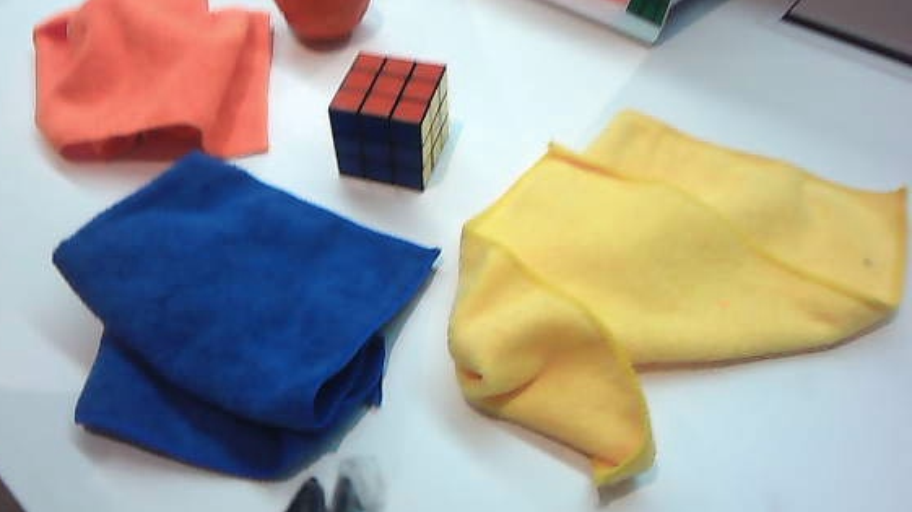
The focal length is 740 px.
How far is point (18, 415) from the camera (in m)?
0.369
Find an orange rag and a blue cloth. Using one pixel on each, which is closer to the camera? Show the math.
Orange rag: at (148, 75), depth ≈ 48.8 cm
Blue cloth: at (241, 299), depth ≈ 37.7 cm
Comparison: 37.7 < 48.8
Answer: blue cloth
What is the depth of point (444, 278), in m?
0.410
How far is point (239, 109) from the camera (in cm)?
50.2
